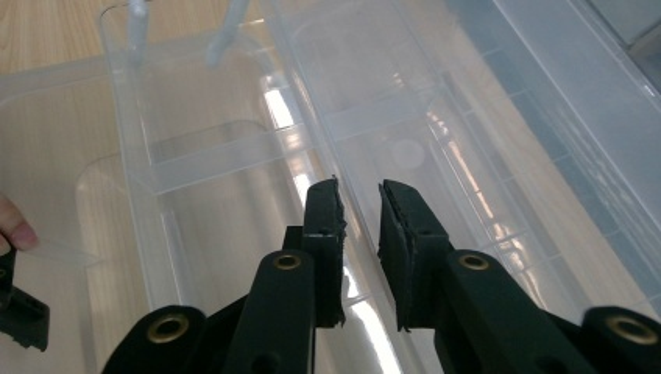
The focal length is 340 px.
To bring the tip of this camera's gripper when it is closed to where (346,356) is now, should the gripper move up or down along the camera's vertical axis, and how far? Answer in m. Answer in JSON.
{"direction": "down", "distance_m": 0.122}

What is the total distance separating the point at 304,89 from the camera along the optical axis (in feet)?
1.11

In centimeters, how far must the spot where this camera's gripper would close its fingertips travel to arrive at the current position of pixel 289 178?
20.0

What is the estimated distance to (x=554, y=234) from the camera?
0.30 meters

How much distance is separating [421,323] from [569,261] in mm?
288

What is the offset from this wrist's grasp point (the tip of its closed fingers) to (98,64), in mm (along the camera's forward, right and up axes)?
(114, -164, 89)

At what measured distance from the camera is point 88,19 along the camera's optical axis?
36.0 centimetres

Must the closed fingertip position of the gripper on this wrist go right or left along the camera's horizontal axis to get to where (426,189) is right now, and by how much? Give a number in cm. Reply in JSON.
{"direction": "right", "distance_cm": 8.0}

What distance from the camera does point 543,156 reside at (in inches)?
13.22

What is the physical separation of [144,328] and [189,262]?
23.4 centimetres

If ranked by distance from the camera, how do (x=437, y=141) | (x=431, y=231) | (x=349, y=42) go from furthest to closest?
(x=349, y=42), (x=437, y=141), (x=431, y=231)

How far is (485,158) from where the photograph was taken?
33.0cm

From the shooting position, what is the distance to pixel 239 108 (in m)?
0.33

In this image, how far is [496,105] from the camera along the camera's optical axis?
0.35 m

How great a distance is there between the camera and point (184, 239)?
279 millimetres

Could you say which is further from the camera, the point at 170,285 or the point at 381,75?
the point at 381,75

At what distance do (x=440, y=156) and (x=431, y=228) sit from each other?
266mm

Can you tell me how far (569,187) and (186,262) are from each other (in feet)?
1.17

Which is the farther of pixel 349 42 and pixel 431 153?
pixel 349 42

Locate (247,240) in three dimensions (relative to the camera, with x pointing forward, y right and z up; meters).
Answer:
(0.283, -0.069, -0.045)

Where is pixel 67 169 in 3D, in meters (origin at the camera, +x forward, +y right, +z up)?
(0.292, -0.228, 0.015)

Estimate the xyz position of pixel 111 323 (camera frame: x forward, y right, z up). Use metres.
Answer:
(0.253, -0.164, -0.103)

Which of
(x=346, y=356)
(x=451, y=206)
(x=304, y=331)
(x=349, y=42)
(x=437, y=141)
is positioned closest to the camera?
(x=304, y=331)

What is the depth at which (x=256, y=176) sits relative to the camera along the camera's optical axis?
30.5 centimetres

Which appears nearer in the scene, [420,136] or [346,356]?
[346,356]

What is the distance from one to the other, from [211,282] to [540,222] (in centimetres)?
29.3

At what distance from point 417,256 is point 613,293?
0.32 m
